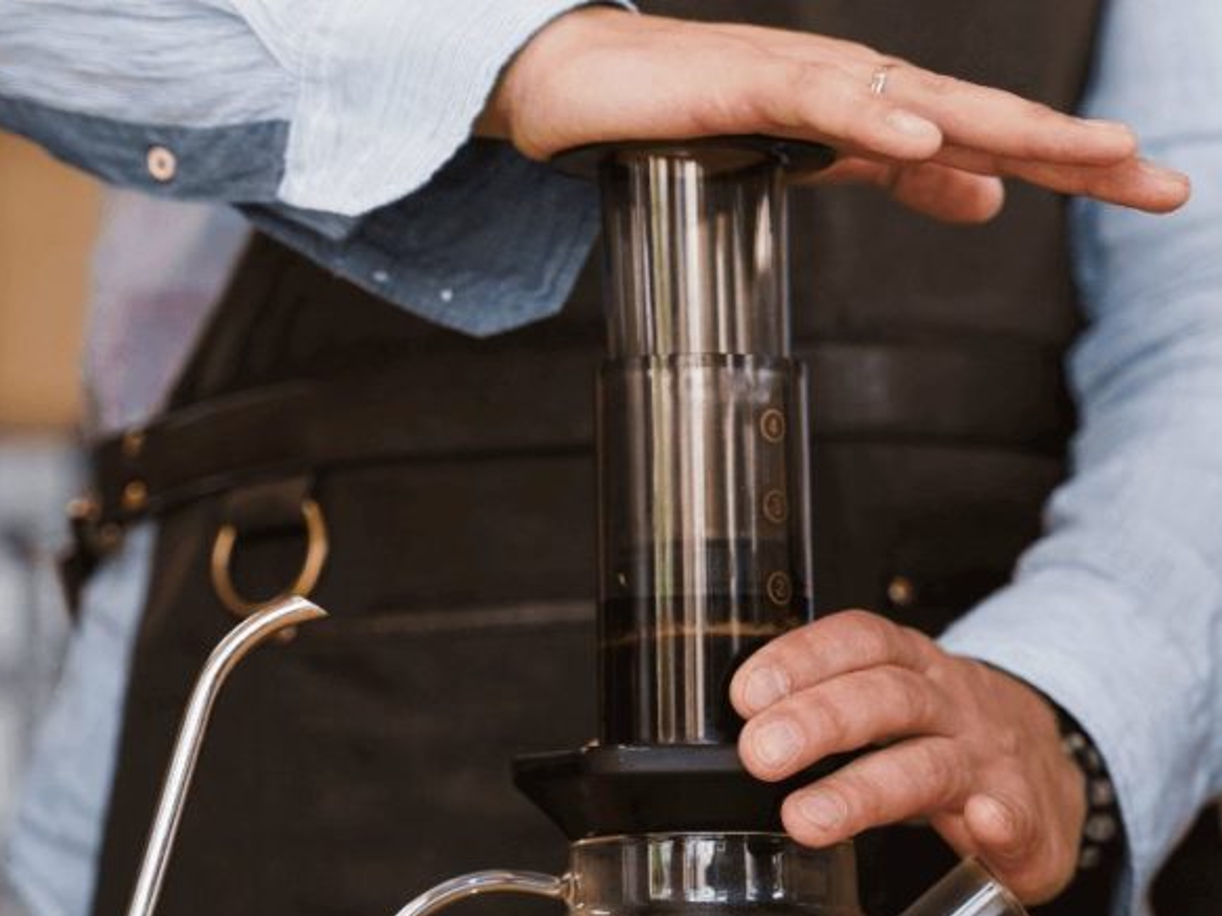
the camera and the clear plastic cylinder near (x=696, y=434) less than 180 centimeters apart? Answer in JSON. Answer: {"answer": true}
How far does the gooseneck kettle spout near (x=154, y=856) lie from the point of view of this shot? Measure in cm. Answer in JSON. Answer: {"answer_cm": 127.1}
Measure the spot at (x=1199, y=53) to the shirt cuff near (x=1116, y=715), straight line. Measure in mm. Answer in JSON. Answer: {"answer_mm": 339}
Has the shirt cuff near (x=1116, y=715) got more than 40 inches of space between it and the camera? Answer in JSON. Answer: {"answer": true}
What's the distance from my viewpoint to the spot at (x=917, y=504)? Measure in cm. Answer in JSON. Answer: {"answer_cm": 165.5}
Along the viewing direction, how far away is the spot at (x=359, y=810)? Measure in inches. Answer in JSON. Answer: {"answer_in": 64.8}
